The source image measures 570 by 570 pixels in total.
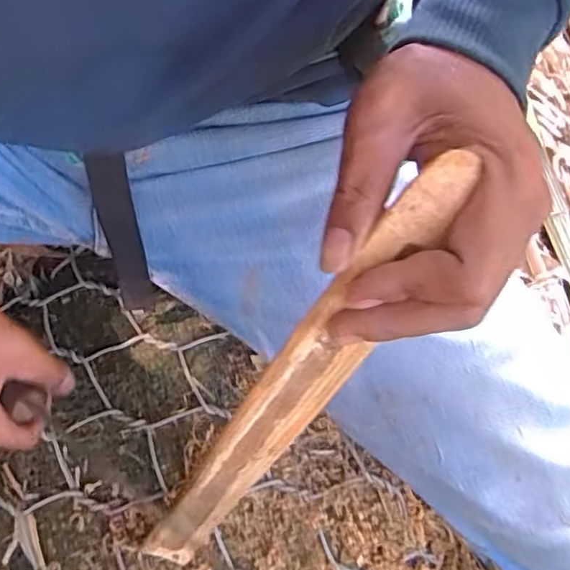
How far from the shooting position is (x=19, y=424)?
338 mm

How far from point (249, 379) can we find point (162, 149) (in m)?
0.191

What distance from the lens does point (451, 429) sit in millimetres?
374

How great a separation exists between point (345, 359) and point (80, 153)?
0.613 feet

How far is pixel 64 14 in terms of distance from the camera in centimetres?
23.9

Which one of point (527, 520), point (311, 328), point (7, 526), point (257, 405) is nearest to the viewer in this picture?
point (311, 328)

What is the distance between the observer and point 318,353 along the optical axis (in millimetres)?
250

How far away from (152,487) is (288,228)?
21.0 centimetres

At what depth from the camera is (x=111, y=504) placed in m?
0.406

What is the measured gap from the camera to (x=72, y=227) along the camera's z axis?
37.7cm

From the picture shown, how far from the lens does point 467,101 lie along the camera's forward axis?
0.691ft

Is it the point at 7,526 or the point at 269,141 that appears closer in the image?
the point at 269,141

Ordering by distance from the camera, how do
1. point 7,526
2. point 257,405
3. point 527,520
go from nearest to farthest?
1. point 257,405
2. point 527,520
3. point 7,526

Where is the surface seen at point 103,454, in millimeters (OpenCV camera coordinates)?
(-133, 124, 416)

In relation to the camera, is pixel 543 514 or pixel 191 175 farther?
pixel 543 514

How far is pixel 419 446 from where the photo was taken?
38.3 cm

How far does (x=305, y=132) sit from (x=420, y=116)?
0.148 metres

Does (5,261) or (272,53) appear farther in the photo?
(5,261)

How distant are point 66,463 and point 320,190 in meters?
0.272

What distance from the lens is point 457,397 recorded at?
0.367 m

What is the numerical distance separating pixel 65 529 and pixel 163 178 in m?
0.263

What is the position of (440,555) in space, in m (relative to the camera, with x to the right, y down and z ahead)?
(0.115, 0.201, 0.451)

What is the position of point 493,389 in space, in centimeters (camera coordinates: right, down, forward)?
(12.7, 6.4, 37.0)
